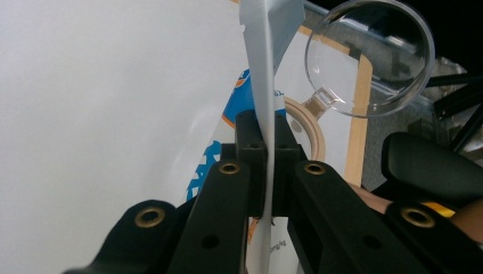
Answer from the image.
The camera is 0.255 meters above the table.
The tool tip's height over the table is 0.162 meters.
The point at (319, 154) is 0.095 meters above the table.
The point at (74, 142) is 0.000 meters above the table.
